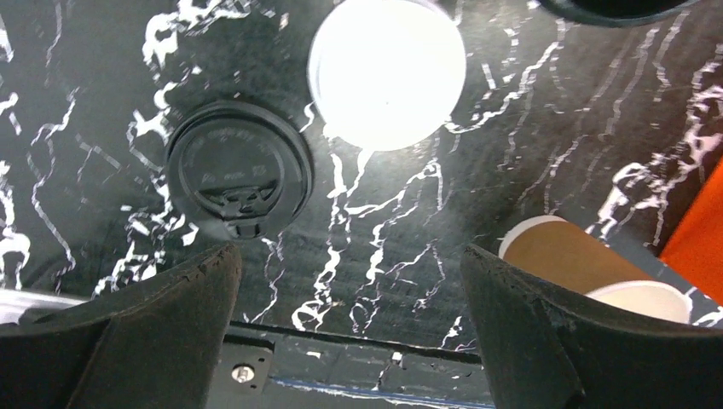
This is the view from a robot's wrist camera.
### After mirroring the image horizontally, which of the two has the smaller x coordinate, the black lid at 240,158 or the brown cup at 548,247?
the brown cup

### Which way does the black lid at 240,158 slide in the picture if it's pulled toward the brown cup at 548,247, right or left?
right

